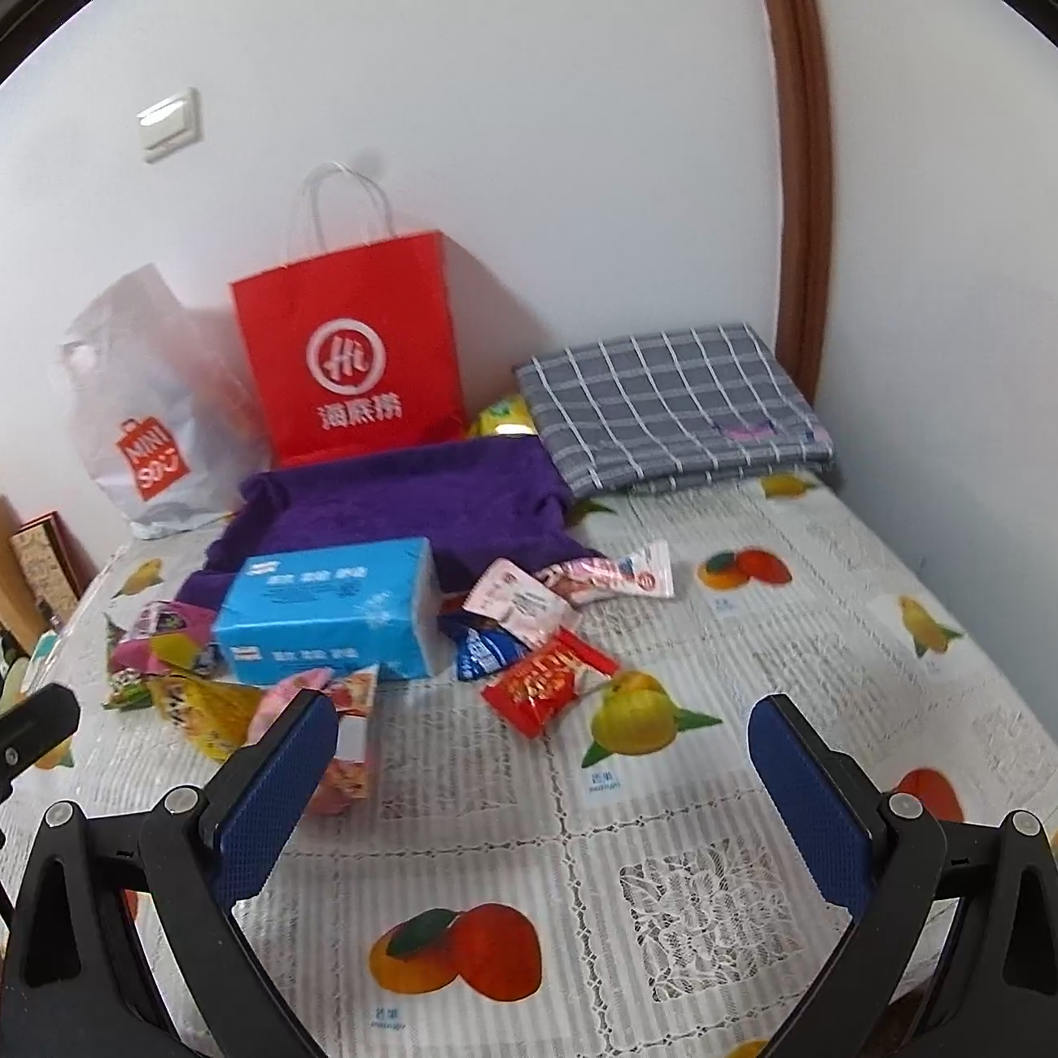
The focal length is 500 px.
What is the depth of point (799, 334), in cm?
59.8
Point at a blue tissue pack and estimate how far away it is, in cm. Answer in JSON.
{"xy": [346, 608], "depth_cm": 29.9}
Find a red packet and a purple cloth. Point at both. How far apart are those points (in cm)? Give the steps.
Red packet: at (563, 670), depth ≈ 29.5 cm
Purple cloth: at (486, 497), depth ≈ 50.2 cm
Gap across the image ≈ 14.4 cm
Depth gap = 50.2 − 29.5 = 20.7 cm
Straight-line distance = √(gap across the image² + depth gap²) = √(14.4² + 20.7²) = 25.2 cm
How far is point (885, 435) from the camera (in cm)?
50.9
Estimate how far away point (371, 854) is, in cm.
22.1
